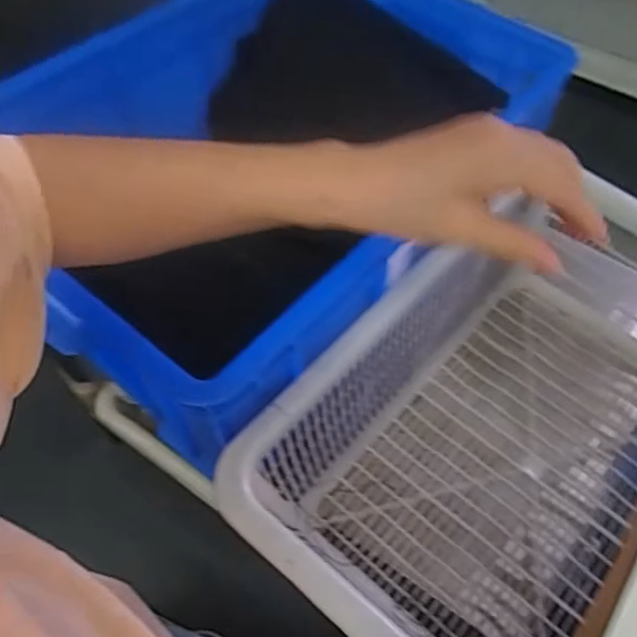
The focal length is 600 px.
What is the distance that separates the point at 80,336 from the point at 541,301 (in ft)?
1.508

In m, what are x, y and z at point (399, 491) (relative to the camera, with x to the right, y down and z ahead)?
(0.074, 0.158, 0.528)

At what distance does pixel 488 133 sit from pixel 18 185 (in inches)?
9.07

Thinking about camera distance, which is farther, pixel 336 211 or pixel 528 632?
pixel 528 632

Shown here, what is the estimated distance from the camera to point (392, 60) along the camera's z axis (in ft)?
2.278

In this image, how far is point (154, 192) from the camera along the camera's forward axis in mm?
318

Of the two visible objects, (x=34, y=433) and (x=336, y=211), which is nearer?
(x=336, y=211)

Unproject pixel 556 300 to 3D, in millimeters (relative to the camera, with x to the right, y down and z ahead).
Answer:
(263, -20, 642)

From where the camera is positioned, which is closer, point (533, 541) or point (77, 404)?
point (533, 541)

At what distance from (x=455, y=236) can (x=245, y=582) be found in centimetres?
79.9

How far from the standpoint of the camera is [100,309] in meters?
0.415

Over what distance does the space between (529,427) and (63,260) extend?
430mm

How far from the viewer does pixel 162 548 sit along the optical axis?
0.943m

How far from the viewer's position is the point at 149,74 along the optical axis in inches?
22.59

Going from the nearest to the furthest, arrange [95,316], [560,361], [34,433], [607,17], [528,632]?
[95,316] < [528,632] < [560,361] < [34,433] < [607,17]

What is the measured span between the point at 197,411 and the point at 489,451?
11.61 inches

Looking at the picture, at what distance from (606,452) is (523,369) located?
114 mm

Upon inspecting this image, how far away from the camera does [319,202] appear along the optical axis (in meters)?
0.295

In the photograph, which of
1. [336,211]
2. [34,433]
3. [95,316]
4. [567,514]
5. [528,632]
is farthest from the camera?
[34,433]

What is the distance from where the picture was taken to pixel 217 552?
94.3 centimetres

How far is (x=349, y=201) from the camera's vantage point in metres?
0.290

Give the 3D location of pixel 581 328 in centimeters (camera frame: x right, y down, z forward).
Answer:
(28.7, 1.2, 63.0)

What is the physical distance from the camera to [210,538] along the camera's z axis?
950 millimetres
